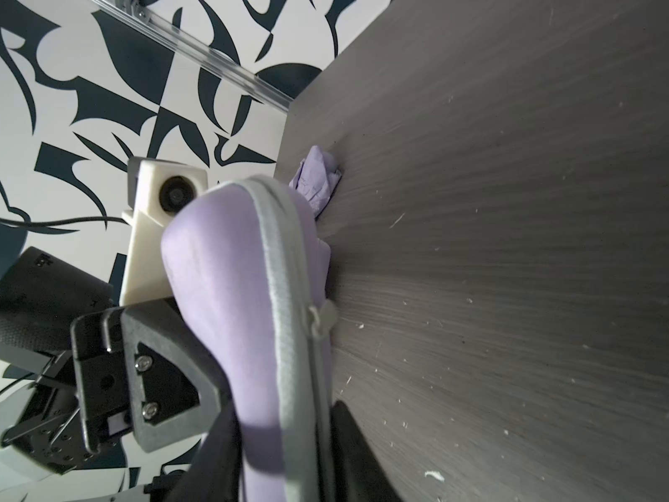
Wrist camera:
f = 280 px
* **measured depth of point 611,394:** 6.7 in.
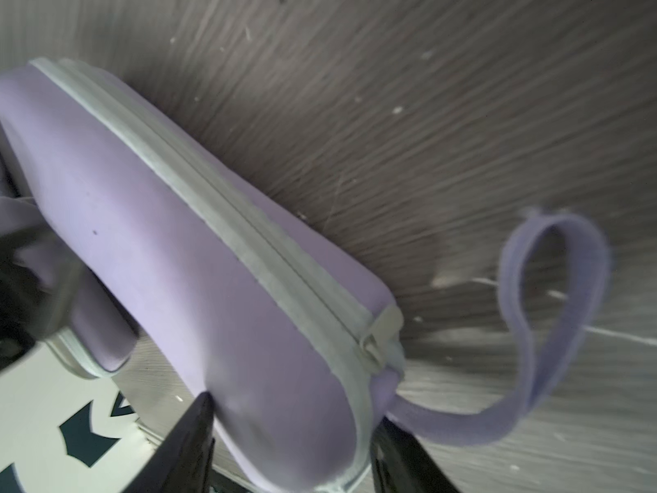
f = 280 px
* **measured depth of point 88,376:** 9.8 in.
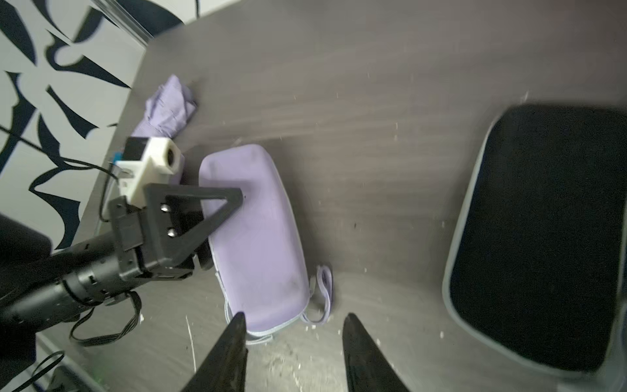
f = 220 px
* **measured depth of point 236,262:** 8.1 in.
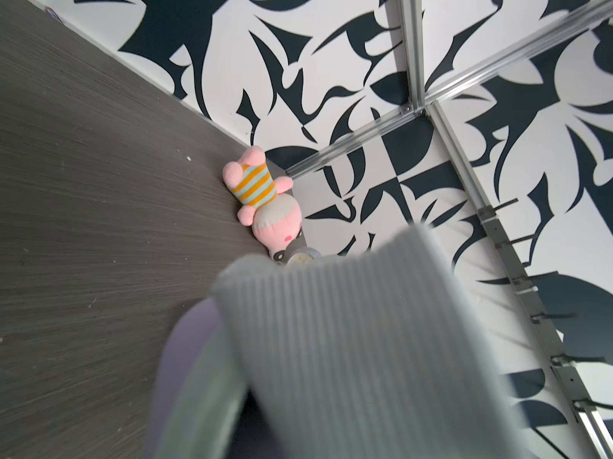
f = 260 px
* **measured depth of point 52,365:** 7.7 in.
